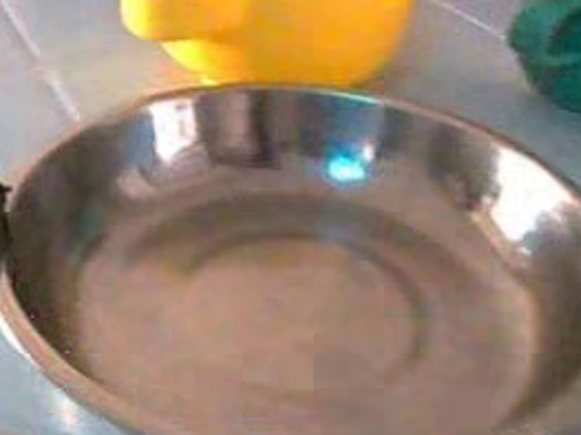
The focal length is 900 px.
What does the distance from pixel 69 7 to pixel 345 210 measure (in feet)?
0.70

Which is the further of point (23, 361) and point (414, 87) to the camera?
point (414, 87)

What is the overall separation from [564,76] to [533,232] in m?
0.12

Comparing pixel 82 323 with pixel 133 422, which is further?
pixel 82 323

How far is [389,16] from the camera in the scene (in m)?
0.31

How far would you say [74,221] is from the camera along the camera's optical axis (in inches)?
9.45

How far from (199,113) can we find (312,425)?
111mm

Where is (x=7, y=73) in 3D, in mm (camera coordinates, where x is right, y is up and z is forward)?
(-115, 58, 355)

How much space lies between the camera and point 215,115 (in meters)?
0.28

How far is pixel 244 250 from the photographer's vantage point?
0.26m

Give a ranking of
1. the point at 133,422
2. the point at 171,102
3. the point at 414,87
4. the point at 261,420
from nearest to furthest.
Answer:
the point at 133,422 → the point at 261,420 → the point at 171,102 → the point at 414,87

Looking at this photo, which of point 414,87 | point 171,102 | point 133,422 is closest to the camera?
point 133,422

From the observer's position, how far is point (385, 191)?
0.28 m

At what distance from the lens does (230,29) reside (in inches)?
11.74

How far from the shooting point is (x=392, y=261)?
25.8 centimetres

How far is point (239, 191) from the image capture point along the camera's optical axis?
0.28 meters

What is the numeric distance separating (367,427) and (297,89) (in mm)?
120

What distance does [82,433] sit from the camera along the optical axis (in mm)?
200

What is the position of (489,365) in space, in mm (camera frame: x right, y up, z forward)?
(49, -37, 227)

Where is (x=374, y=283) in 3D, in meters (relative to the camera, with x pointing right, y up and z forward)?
(0.023, -0.018, 0.251)

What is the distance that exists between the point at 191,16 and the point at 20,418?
147 millimetres

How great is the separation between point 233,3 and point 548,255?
0.419ft

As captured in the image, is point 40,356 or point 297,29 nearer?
point 40,356
